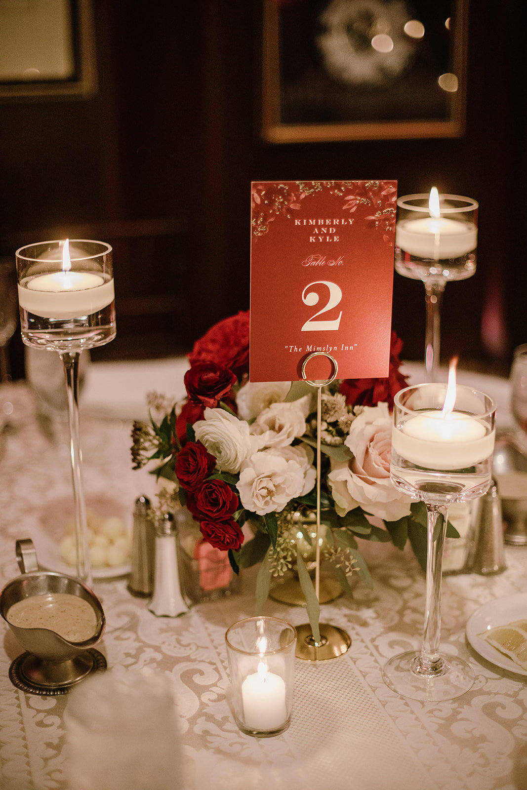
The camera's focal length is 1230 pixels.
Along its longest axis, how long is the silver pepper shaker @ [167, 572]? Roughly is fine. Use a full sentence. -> Based on the photo, the length of the silver pepper shaker @ [167, 572] is estimated at 9 centimeters.
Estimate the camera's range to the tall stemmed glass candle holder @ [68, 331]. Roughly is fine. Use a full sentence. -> The z-distance from the camera to the tall stemmed glass candle holder @ [68, 331] is 104 centimeters.
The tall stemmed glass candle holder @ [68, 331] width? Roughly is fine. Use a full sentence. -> The tall stemmed glass candle holder @ [68, 331] is roughly 8 centimeters across.
